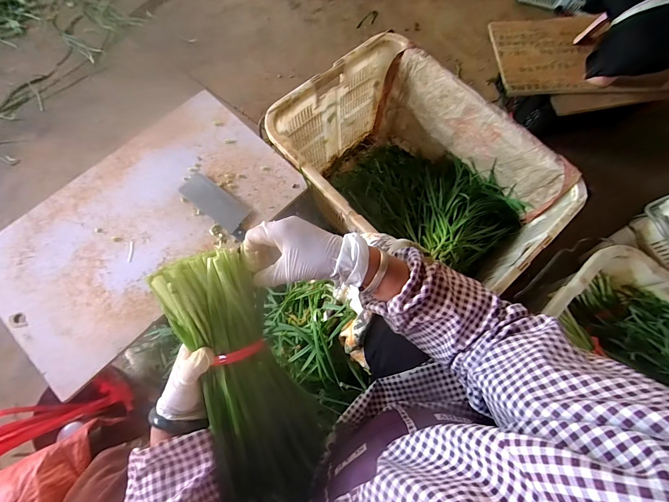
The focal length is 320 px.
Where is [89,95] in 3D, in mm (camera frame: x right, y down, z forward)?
(-976, -621, 1257)

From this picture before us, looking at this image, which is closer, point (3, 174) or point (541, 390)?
point (541, 390)

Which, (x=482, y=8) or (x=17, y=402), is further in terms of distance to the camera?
(x=482, y=8)

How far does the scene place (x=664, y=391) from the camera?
0.219m

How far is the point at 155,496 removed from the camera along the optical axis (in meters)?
0.330

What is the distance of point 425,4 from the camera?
129.1 cm

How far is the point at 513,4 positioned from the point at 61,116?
1865 millimetres

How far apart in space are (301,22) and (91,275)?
126.6cm

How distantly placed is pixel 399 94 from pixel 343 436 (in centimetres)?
89.6

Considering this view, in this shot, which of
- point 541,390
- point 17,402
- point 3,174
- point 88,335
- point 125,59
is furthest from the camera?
point 125,59

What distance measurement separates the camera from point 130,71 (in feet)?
4.140

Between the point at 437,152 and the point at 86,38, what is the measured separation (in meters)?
1.522

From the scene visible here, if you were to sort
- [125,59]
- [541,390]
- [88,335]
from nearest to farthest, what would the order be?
[541,390]
[88,335]
[125,59]

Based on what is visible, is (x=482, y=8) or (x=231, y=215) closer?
(x=231, y=215)

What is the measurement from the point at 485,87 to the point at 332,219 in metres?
0.856

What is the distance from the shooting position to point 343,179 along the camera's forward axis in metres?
1.068

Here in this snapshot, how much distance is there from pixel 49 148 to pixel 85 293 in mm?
869

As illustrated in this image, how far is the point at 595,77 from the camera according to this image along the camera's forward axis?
861 mm

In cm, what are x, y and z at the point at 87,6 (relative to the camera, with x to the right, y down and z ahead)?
(-110.4, -109.3, 140.6)

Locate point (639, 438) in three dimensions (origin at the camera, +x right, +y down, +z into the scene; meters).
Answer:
(0.174, 0.107, 0.180)

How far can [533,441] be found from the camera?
0.207 m

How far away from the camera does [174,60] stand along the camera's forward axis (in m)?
1.258

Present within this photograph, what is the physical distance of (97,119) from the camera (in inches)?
47.99
